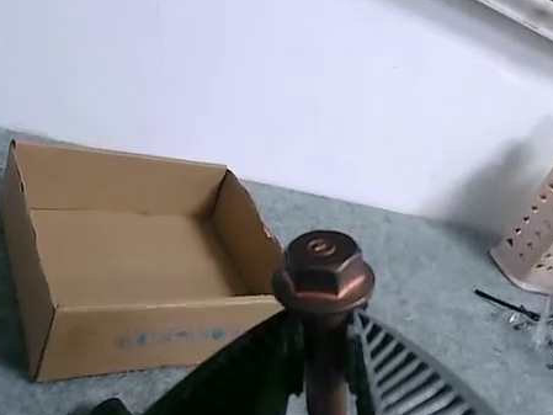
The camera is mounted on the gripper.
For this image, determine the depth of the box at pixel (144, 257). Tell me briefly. About 15.1 inches.
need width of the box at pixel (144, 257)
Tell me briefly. About 6.5 inches.
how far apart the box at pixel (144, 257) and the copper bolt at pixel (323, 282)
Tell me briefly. 12.0 inches or so.
